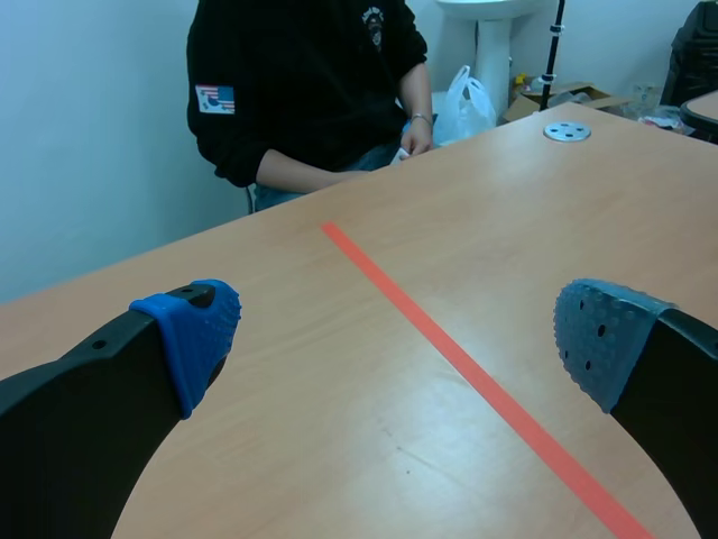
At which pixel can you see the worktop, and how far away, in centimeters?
(338,372), 40.9 centimeters

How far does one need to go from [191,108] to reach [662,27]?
8.435 feet

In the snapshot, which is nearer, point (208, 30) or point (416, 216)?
point (416, 216)

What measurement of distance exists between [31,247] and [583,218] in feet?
3.15

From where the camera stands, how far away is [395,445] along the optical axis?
1.142ft

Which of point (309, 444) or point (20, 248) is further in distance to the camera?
point (20, 248)

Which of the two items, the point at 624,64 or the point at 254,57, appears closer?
the point at 254,57

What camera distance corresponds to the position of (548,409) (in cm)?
35.9

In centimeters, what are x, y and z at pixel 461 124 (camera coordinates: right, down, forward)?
(46.3, -72.0, 205.7)

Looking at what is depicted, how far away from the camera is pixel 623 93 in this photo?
249.5cm

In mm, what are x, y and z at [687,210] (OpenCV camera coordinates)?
(410, -85, 550)

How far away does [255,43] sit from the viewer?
793 mm

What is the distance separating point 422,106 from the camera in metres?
1.04

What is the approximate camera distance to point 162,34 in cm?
84.9

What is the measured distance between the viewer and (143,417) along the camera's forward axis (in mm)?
84

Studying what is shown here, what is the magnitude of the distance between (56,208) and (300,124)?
500mm

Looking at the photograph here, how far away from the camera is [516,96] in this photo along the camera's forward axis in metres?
2.42

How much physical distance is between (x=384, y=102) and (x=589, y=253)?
0.64m
